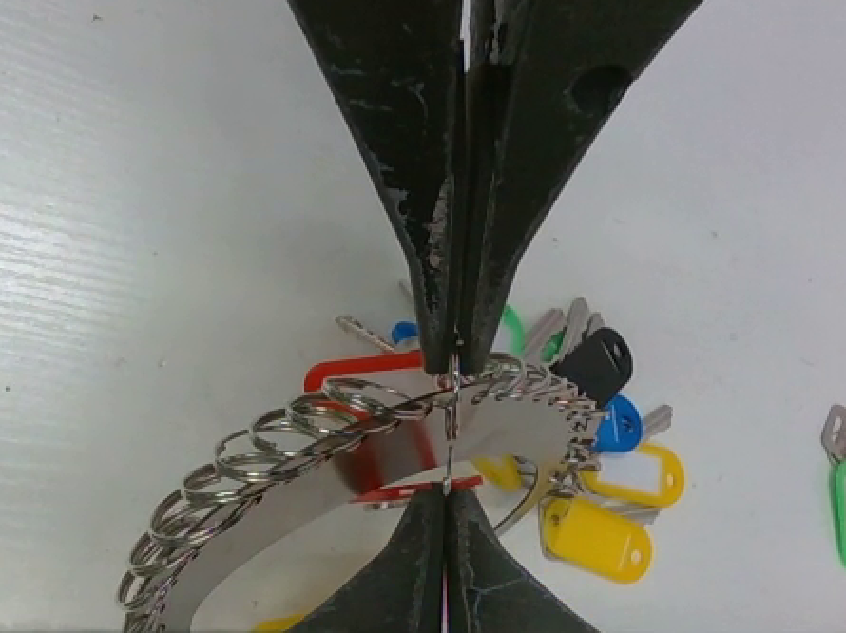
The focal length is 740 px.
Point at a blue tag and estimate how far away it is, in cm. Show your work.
Pixel: (618, 434)
Edge pixels: (614, 452), (630, 401)
Span in pixels = sqrt((630 - 614)^2 + (452 - 401)^2) = 53 px
Actual span: about 2.0 cm
Depth = focal length * actual span / span in pixels = 740 * 2.0 / 53 = 27.9 cm
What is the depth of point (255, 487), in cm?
13.8
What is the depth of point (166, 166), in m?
0.21
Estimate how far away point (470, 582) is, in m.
0.09
